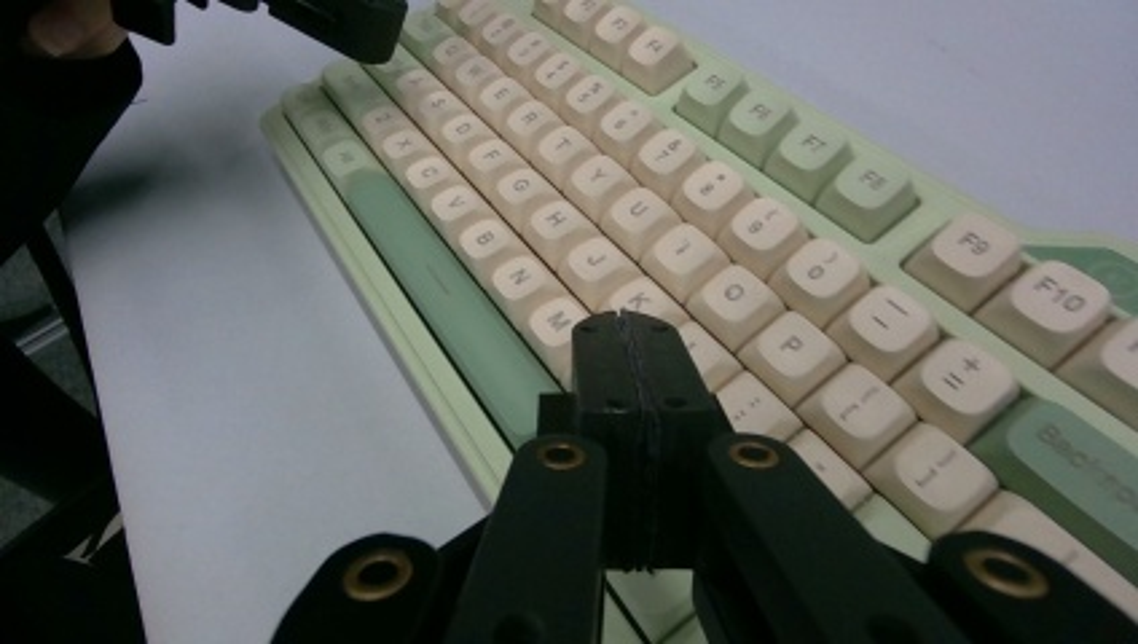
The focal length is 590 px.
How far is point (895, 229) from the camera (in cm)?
14.8
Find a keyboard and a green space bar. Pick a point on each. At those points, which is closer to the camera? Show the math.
Keyboard: pixel (551, 173), depth ≈ 18.4 cm
Green space bar: pixel (503, 371), depth ≈ 14.8 cm
Compare the depths: 14.8 < 18.4
Closer: green space bar
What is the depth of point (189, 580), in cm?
16.1
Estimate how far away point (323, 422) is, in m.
0.181
